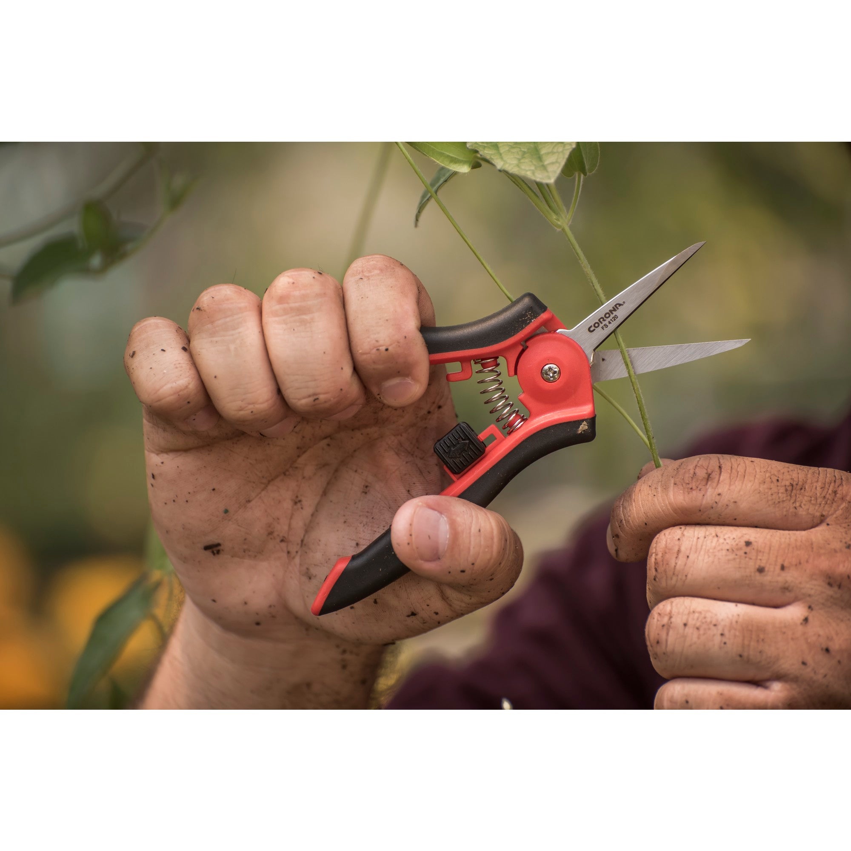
**Question:** Width across the black safety lock near (459, 448), please.
**Answer:** 1.3 centimetres.

**Question:** Width across the metal coil spring near (498, 395), please.
**Answer:** 0.8 centimetres.

**Question:** Width across the pruning snip near (542, 395), please.
Options: 5.2 centimetres | 1.0 centimetres | 3.0 centimetres | 1.7 centimetres
**Answer:** 5.2 centimetres

**Question:** Width across the green plant stem near (618, 340), please.
**Answer:** 0.2 centimetres.

**Question:** Estimate the physical length of the pruning snip near (542, 395) from the picture.
Options: 10.7 centimetres | 16.8 centimetres | 26.4 centimetres | 41.4 centimetres
**Answer:** 16.8 centimetres

